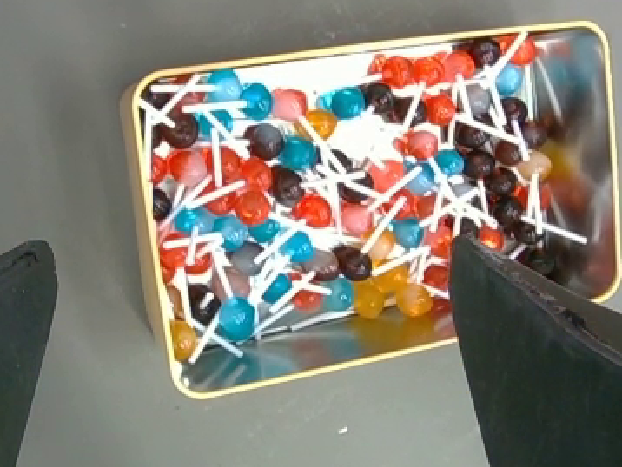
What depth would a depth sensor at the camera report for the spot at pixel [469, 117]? 29.8 centimeters
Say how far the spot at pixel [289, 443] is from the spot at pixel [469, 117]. 16.4 centimeters
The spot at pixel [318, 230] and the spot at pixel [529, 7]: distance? 14.6 centimeters
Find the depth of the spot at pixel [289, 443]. 31.1 centimeters
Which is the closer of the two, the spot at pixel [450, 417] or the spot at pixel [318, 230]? the spot at pixel [318, 230]
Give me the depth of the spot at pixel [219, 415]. 29.8 centimeters
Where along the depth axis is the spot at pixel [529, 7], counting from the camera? 31.7 centimeters
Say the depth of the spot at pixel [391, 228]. 29.8 centimeters
